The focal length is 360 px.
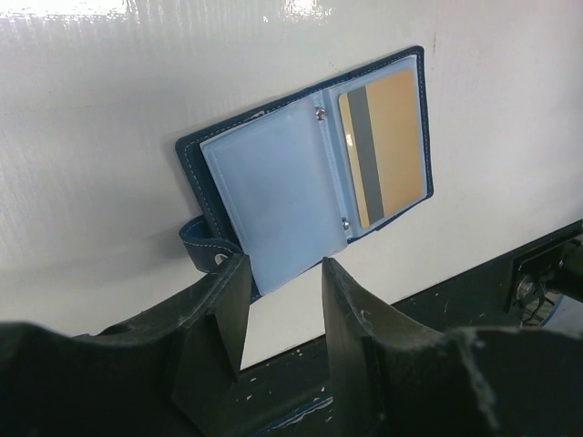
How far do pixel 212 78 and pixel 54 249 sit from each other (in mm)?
102

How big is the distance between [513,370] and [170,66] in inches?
6.30

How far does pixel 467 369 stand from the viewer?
32 mm

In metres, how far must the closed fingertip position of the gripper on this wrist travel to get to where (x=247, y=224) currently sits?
0.044

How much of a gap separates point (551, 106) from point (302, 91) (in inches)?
9.97

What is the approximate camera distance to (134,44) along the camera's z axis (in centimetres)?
14.1

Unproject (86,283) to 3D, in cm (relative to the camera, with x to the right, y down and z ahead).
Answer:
(-9.7, 2.8, 16.3)

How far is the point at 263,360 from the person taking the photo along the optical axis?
23.9 centimetres

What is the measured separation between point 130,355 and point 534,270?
44.7 centimetres

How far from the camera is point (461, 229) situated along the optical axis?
30.2cm

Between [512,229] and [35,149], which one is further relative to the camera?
[512,229]

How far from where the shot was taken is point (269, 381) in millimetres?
248

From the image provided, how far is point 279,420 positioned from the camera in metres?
0.266

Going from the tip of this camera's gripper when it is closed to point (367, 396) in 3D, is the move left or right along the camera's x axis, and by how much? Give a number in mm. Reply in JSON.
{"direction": "right", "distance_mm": 17}

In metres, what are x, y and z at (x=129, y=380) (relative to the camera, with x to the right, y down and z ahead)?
(-0.025, 0.023, 0.052)

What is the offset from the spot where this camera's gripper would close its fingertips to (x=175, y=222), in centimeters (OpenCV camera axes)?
(-5.4, -1.6, 2.5)

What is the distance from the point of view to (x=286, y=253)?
0.204m

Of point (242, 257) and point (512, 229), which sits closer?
point (242, 257)

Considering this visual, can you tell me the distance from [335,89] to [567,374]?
176 mm

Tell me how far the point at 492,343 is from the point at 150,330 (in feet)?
0.202

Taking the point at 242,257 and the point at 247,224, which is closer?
the point at 242,257

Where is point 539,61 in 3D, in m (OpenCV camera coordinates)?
(0.191, -0.126, 0.276)

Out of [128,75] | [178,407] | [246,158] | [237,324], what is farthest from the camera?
[246,158]

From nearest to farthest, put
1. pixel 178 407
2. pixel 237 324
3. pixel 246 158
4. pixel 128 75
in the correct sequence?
pixel 178 407
pixel 237 324
pixel 128 75
pixel 246 158

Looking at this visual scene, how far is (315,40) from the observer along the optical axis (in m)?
0.178

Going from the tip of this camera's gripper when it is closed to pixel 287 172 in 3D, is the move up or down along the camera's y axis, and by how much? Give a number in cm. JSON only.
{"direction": "up", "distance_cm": 4.2}

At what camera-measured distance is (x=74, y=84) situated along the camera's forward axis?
136 millimetres
